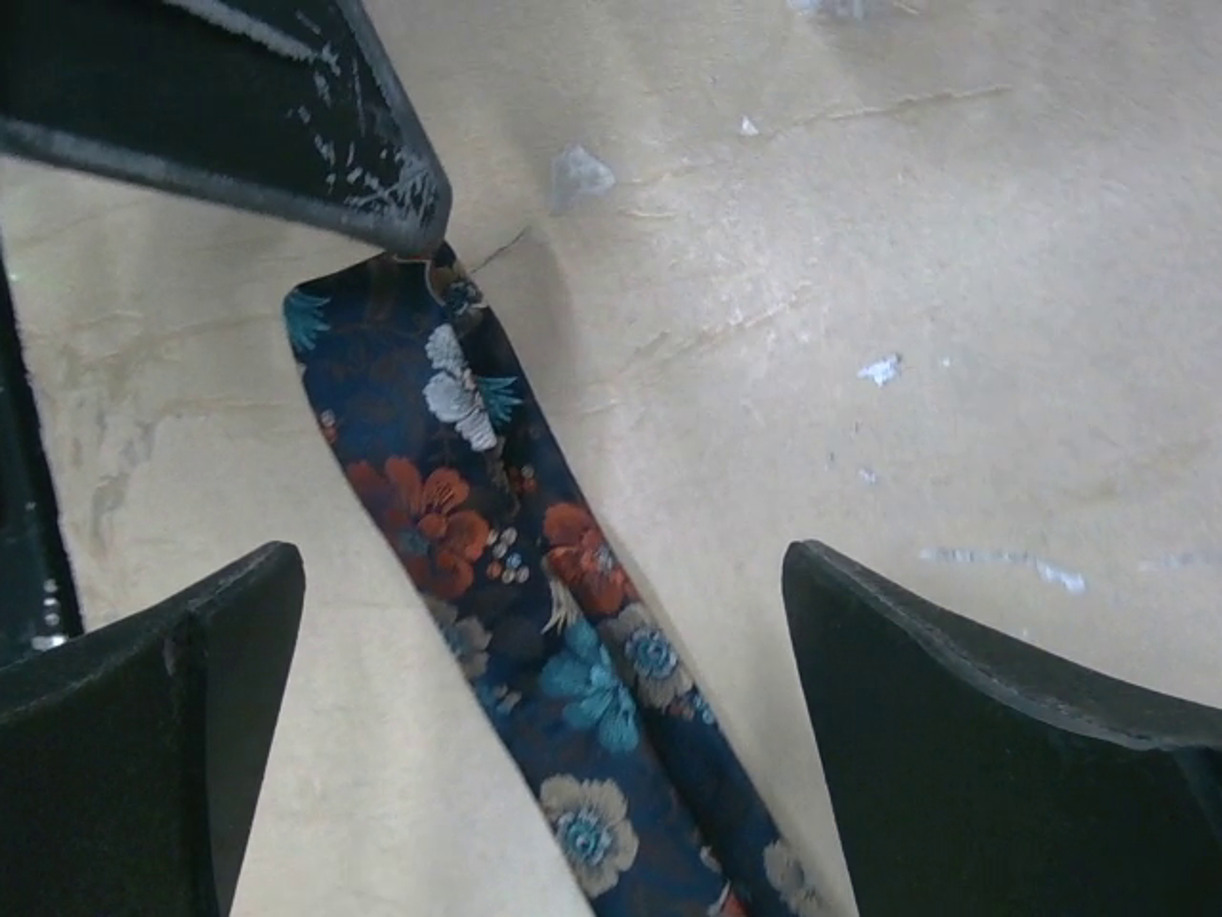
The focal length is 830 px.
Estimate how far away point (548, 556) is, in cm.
18.7
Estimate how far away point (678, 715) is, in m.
0.179
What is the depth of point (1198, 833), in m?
0.055
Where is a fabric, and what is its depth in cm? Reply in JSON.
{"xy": [424, 405], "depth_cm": 16.1}
